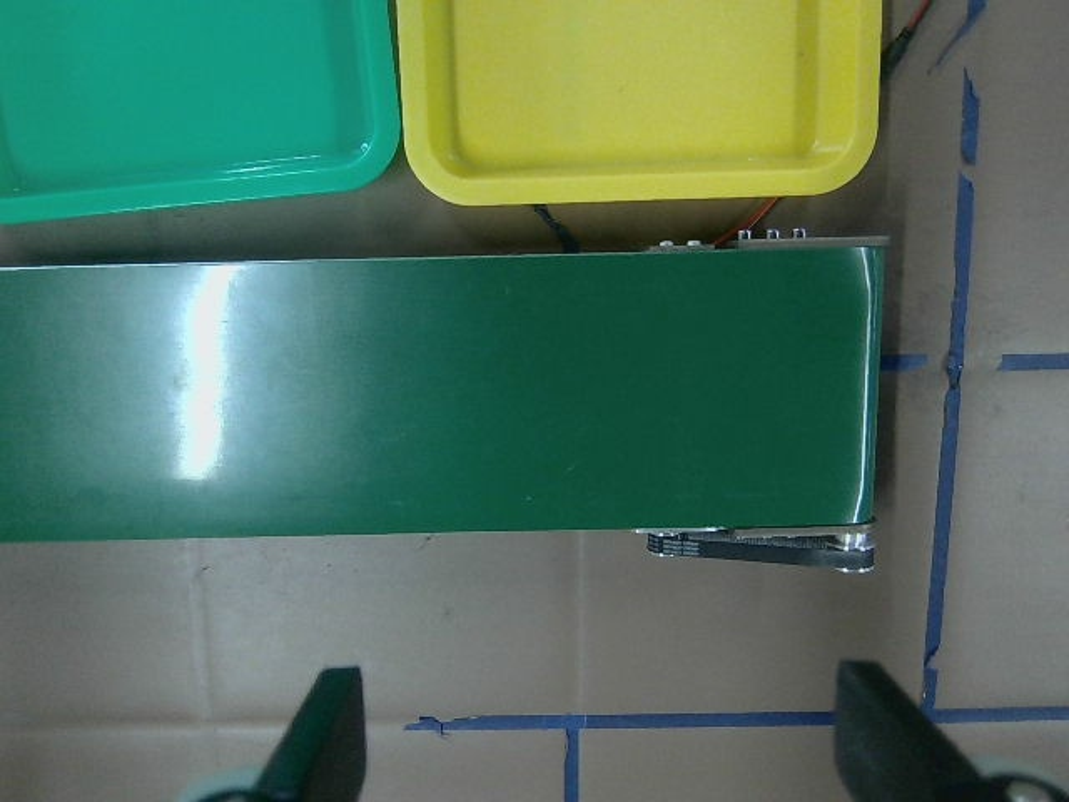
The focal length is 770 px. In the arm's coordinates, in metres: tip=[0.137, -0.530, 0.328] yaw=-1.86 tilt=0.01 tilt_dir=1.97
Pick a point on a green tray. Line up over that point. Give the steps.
Green tray: at (139, 104)
Spot straight below the gripper: (565, 461)
Gap right in the image ≈ -0.246 m
Gap up in the image ≈ 0.206 m
Image right, in the arm's axes = (cos(yaw), sin(yaw)) = (cos(-1.86), sin(-1.86)) = (-0.285, -0.958)
Image up, in the arm's axes = (-sin(yaw), cos(yaw)) = (0.958, -0.285)
Move = gap right * image right + gap up * image up = -0.246 * (-0.285, -0.958) + 0.206 * (0.958, -0.285) = (0.267, 0.177) m
Target = tip + move = (0.137, -0.530) + (0.267, 0.177) = (0.404, -0.353) m
Length of the move = sqrt(0.267^2 + 0.177^2) = 0.320 m
Lined up already (within 0.02 m)? 0.320 >= 0.02, so no
